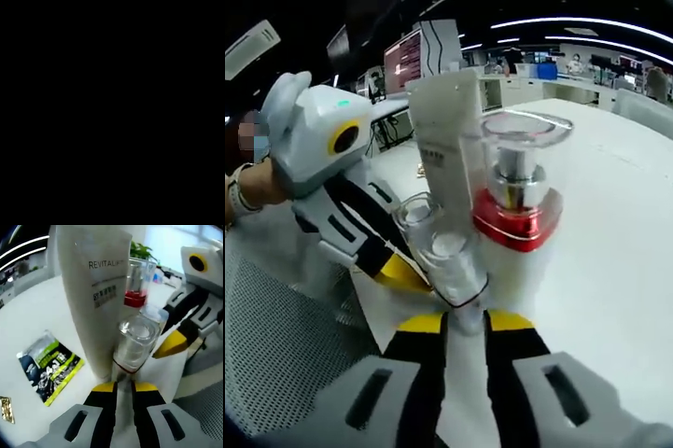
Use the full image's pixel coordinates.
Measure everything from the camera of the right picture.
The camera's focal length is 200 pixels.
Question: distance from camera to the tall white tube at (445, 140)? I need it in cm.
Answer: 9.2 centimetres

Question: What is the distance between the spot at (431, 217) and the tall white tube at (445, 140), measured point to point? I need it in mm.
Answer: 40 millimetres

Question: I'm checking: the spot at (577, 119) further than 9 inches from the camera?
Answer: yes

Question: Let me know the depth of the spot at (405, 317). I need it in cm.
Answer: 18.5 centimetres

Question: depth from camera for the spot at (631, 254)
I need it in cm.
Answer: 16.1 centimetres

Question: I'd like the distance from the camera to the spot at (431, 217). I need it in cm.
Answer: 9.9 centimetres

